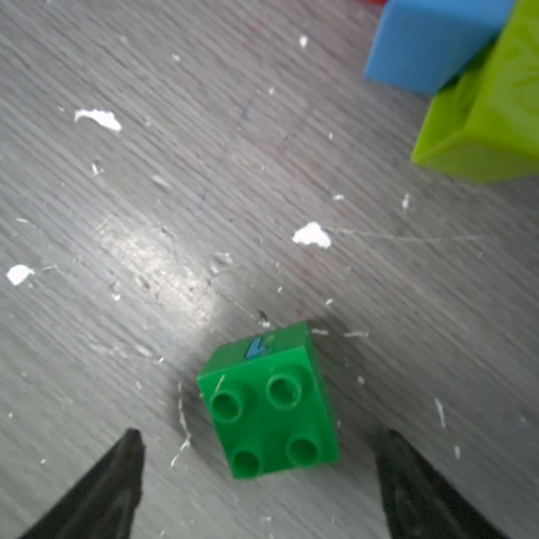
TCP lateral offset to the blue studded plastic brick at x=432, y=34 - right by 0.03 meters
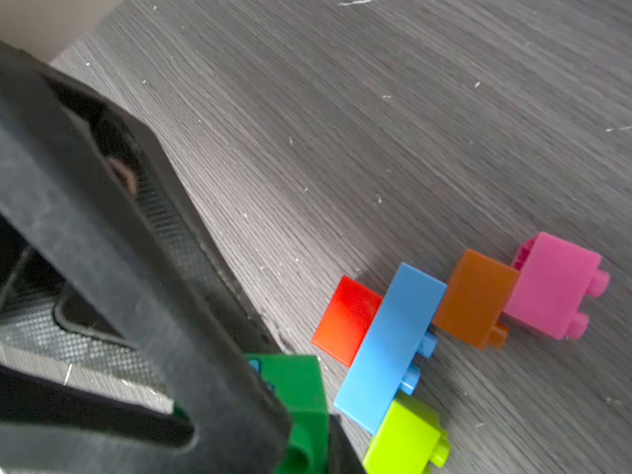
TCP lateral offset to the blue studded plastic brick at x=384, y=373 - right by 0.05 meters
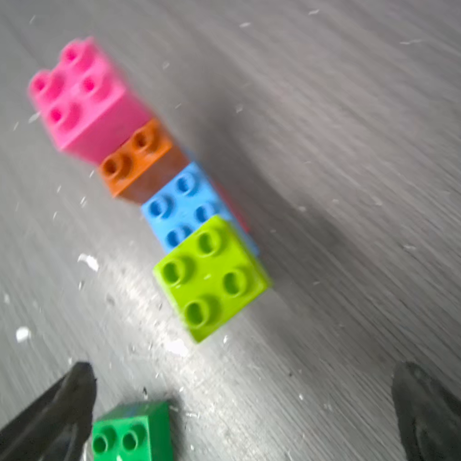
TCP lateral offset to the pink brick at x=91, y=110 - left by 0.06 meters
